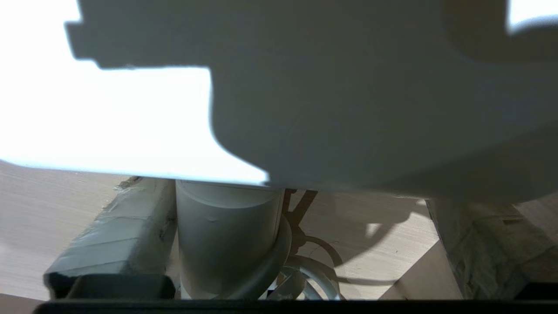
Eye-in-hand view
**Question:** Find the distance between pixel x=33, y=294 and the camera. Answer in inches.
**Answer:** Along the camera's viewing axis, pixel x=33, y=294 is 6.8 inches out.

